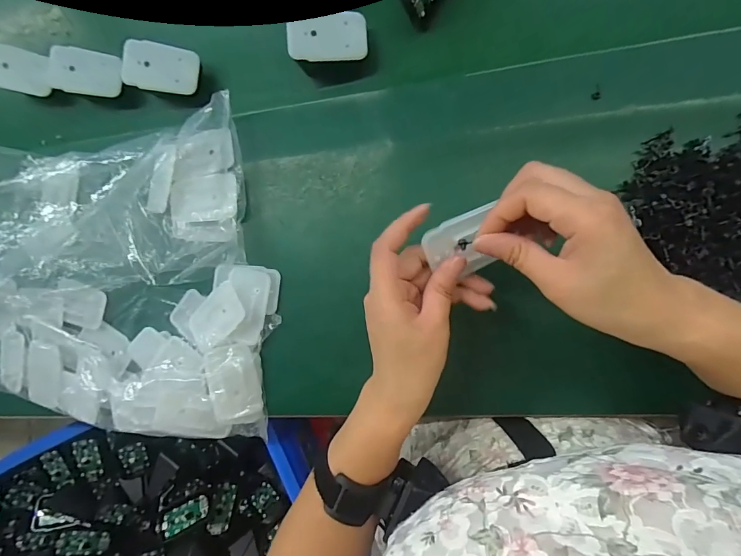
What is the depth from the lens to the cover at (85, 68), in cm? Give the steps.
Opposite edges: (48, 67), (121, 77)
True size parallel to the image plane ≈ 7.3 cm
Apparent size = √((121 − 48)² + (77 − 67)²) = 74 px
Focal length ≈ 380 px
Distance = focal length × true size / apparent size = 380 × 7.3 / 74 = 37.5 cm
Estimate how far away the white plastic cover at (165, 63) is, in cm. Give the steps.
Opposite edges: (121, 62), (199, 74)
True size parallel to the image plane ≈ 7.5 cm
Apparent size = √((199 − 121)² + (74 − 62)²) = 79 px
Distance = focal length × true size / apparent size = 380 × 7.5 / 79 = 36.1 cm
